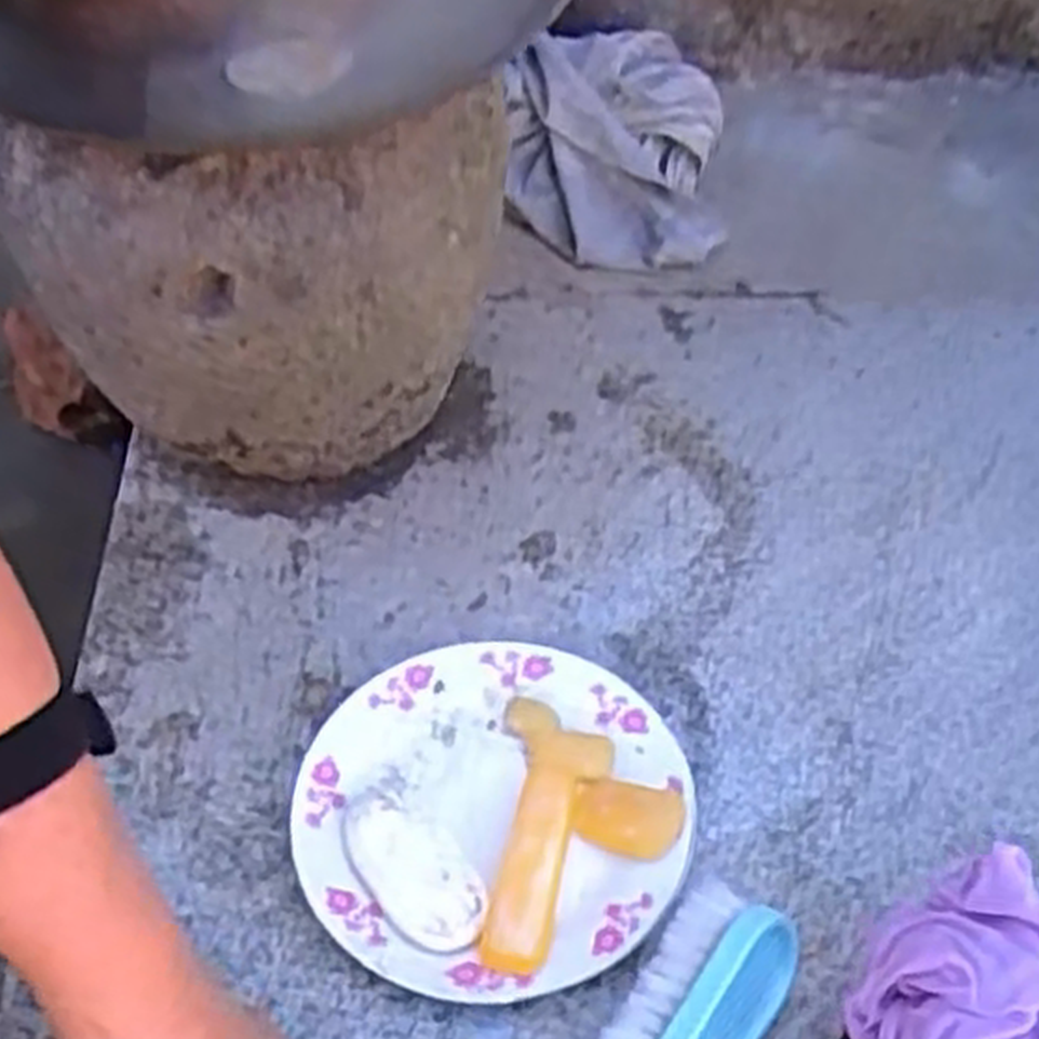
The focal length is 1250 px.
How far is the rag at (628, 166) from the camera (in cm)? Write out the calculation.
Edges: (621, 29), (621, 272)
True size ≈ 15.1 cm
Size in pixels = 272 − 29 = 243 px
Depth = focal length × true size ÷ size in pixels = 1250 × 15.1 ÷ 243 = 77.7 cm
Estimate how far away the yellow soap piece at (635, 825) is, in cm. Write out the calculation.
Edges: (571, 819), (685, 819)
True size ≈ 5.1 cm
Size in pixels = 685 − 571 = 114 px
Depth = focal length × true size ÷ size in pixels = 1250 × 5.1 ÷ 114 = 55.9 cm
